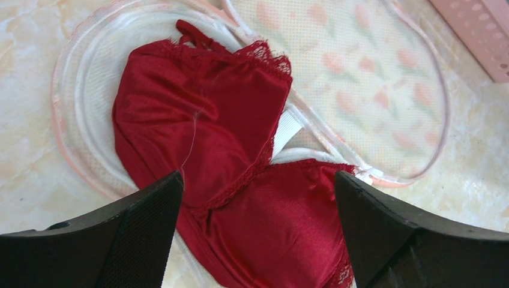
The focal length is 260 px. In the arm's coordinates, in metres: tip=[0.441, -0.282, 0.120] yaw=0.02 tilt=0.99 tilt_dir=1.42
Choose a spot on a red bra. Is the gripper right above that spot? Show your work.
Red bra: at (204, 120)
Going straight down, the gripper lands at: (239, 175)
Error right in the picture ≈ -0.028 m
Error up in the picture ≈ 0.045 m
Picture right, in the arm's axes = (cos(yaw), sin(yaw)) = (cos(0.02), sin(0.02)) = (1.000, 0.020)
Picture up, in the arm's axes = (-sin(yaw), cos(yaw)) = (-0.020, 1.000)
Move = error right × picture right + error up × picture up = -0.028 × (1.000, 0.020) + 0.045 × (-0.020, 1.000) = (-0.029, 0.044) m
New position = tip + move = (0.441, -0.282) + (-0.029, 0.044) = (0.412, -0.238) m
Distance to move = √((-0.029)² + 0.044²) = 0.053 m
Lined up (within 0.02 m)? 0.053 ≥ 0.02, so no
